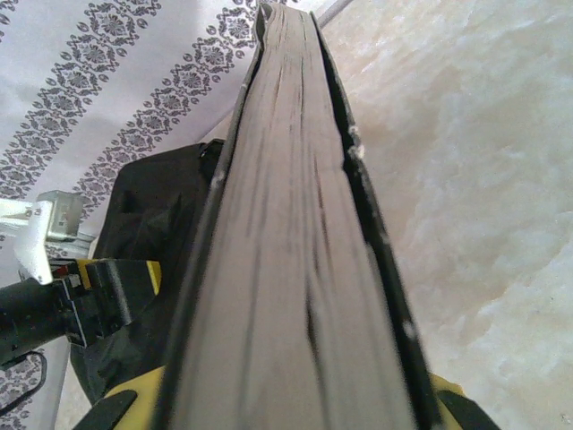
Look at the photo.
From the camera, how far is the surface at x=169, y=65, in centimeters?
approximately 55.8 cm
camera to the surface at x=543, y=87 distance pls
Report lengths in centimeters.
approximately 26.6 cm
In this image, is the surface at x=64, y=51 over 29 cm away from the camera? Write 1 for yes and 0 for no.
1
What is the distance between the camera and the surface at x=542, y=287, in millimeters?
approximately 226 mm
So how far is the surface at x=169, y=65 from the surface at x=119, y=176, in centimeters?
approximately 19.3 cm
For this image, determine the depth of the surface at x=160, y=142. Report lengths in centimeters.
approximately 68.7 cm
